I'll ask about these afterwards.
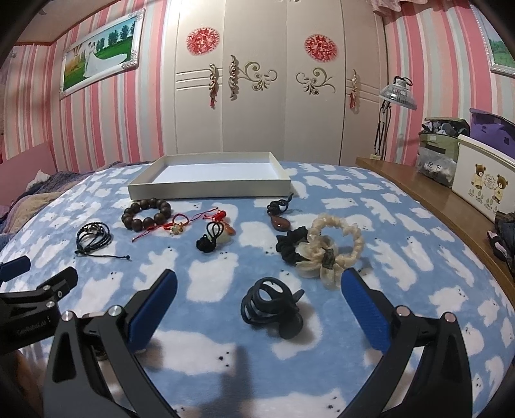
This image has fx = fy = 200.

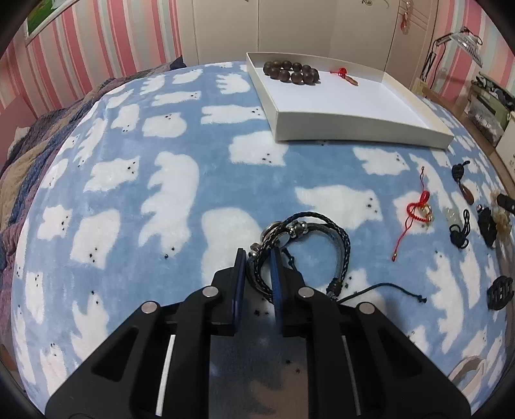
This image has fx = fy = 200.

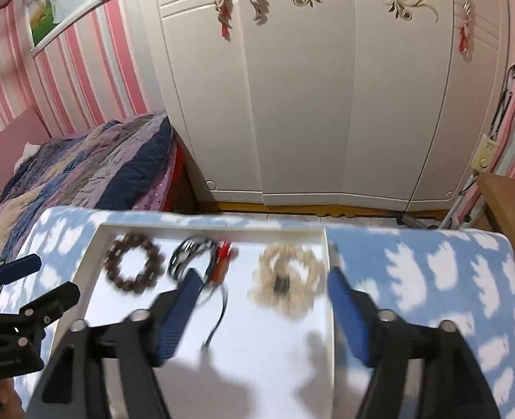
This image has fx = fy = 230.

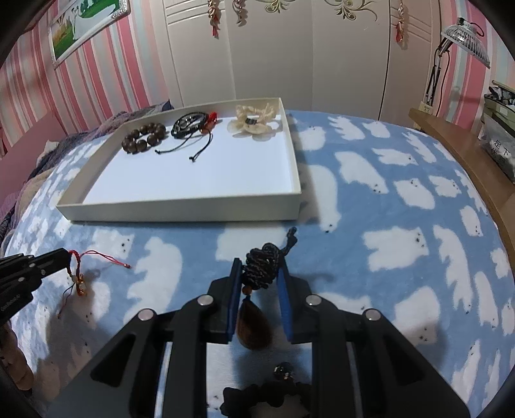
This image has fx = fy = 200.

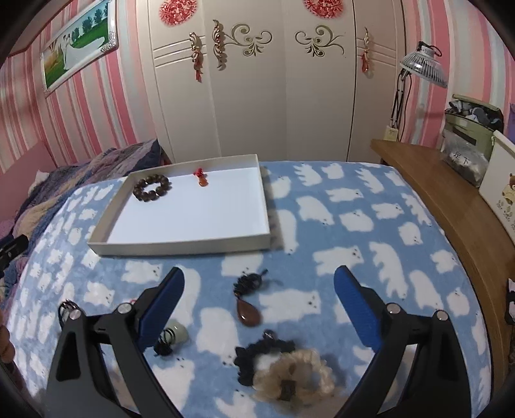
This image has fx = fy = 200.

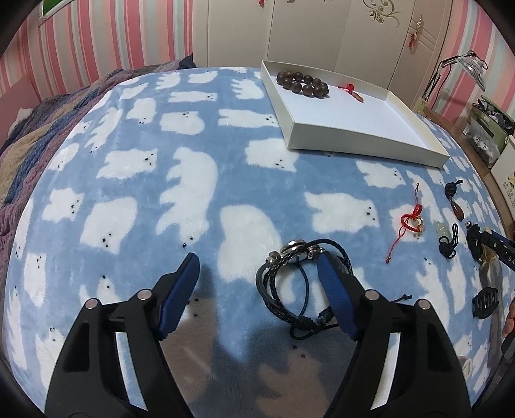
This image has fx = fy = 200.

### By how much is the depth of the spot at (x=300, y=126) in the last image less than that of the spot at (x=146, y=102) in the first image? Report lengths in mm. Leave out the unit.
1327

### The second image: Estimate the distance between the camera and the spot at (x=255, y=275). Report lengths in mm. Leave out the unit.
116

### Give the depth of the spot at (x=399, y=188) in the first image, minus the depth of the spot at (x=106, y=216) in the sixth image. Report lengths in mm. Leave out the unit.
333

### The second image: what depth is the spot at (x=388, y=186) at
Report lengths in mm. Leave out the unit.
165

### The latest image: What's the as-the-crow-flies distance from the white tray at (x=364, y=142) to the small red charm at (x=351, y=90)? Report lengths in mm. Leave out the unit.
232

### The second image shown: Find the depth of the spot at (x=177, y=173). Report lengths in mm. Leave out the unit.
163

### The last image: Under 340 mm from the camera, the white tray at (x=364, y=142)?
Yes.

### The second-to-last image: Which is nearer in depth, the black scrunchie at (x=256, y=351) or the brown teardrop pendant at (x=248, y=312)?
black scrunchie

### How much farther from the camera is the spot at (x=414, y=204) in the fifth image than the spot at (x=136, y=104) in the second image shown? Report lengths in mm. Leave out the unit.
92

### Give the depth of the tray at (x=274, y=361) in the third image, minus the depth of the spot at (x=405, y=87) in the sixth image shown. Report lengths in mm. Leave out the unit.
-691

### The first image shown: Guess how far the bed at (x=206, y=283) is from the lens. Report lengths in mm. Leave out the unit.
193

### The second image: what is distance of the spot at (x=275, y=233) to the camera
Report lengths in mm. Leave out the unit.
129

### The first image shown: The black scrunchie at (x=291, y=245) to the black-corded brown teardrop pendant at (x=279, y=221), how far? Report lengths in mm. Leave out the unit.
64

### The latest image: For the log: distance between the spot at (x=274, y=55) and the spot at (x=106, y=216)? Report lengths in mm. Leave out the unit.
1087

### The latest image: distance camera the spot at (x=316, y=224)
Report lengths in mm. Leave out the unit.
158

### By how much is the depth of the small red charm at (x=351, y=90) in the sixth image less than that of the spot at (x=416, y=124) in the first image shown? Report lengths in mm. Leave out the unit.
553

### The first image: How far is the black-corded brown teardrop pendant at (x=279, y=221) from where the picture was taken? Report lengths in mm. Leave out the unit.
291

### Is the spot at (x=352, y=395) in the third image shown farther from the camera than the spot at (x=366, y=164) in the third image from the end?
No.

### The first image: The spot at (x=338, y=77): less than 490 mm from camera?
No.

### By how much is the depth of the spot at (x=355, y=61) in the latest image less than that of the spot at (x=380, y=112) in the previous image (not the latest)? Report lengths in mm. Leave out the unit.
124

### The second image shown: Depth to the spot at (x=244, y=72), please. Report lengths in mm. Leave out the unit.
294

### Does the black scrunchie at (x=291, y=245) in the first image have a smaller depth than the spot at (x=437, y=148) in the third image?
Yes.

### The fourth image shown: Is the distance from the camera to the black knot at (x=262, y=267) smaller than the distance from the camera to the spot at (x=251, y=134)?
Yes.

